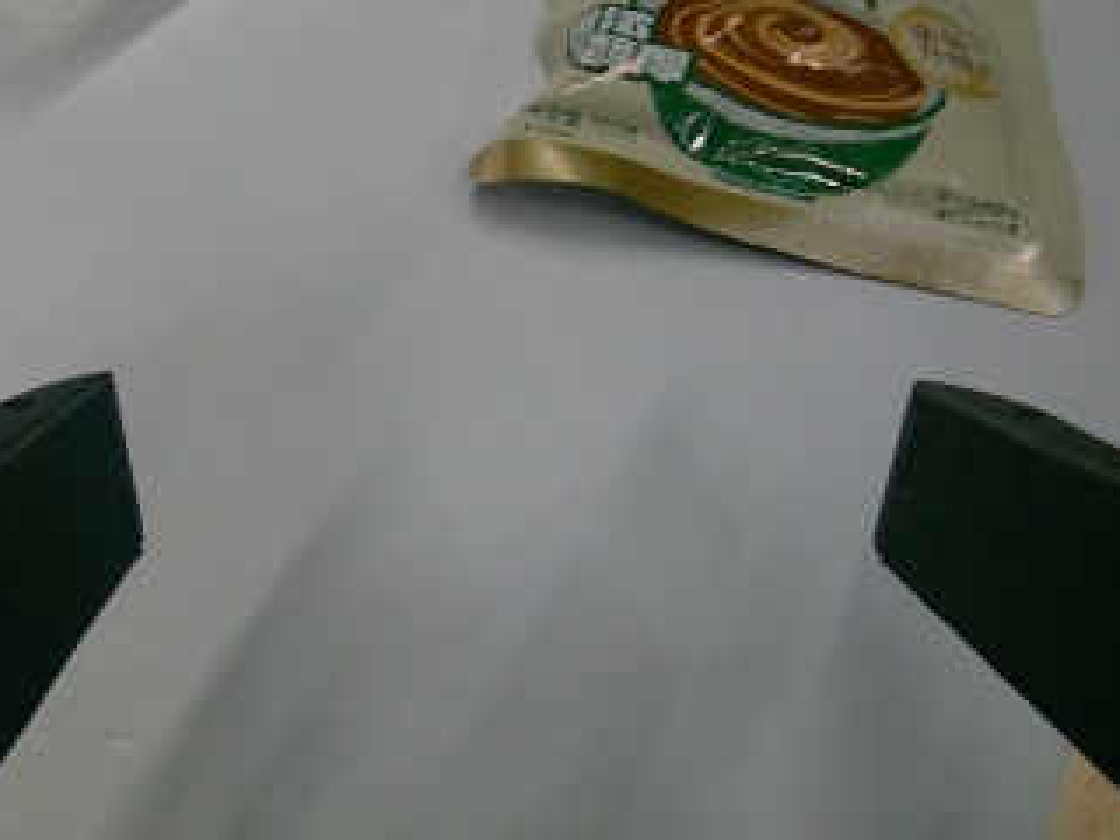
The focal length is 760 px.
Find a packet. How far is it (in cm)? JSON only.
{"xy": [827, 127], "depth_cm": 15.7}
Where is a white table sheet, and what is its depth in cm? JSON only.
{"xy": [509, 610], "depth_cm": 12.6}
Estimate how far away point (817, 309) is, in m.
0.153
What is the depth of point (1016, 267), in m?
0.153
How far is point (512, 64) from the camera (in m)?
0.189
